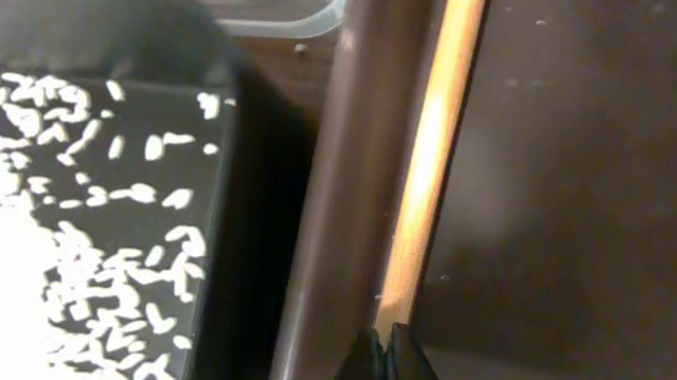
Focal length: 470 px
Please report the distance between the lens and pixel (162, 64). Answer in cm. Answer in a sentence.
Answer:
Looking through the camera, pixel (162, 64) is about 12.9 cm away.
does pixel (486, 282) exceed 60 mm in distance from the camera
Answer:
Yep.
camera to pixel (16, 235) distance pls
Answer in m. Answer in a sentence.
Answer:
The depth of pixel (16, 235) is 0.152 m.
